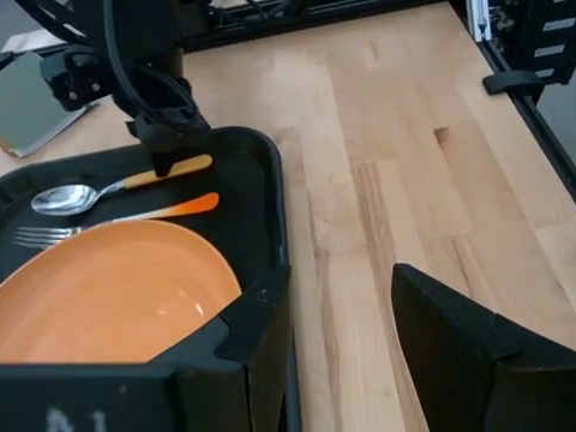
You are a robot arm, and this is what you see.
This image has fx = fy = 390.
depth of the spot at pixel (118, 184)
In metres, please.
0.428 metres
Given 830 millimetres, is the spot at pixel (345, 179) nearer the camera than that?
yep
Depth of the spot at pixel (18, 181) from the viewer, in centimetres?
45.5 centimetres
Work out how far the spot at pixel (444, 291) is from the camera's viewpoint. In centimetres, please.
8.5 centimetres
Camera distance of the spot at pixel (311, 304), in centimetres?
31.3 centimetres
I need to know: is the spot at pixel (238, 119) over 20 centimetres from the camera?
yep
